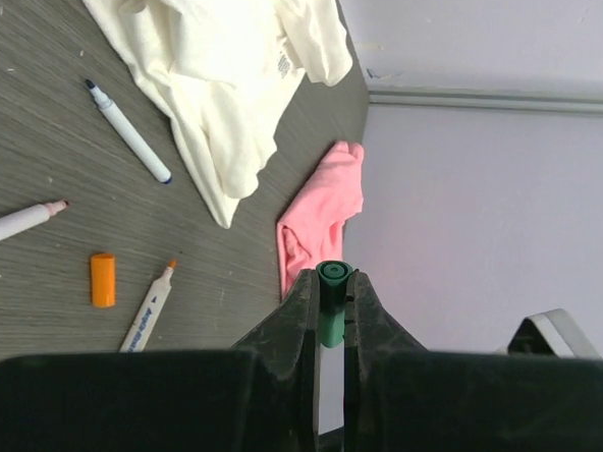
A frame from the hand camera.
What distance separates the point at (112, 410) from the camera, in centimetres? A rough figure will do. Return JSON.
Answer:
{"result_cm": 3}
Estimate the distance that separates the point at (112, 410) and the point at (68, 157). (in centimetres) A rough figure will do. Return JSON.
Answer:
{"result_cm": 25}
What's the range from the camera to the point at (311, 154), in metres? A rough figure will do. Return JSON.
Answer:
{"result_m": 0.59}
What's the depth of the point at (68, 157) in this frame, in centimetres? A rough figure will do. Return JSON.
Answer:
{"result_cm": 25}
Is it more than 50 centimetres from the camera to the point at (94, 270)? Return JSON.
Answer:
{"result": false}
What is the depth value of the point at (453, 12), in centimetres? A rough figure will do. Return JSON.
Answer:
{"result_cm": 63}
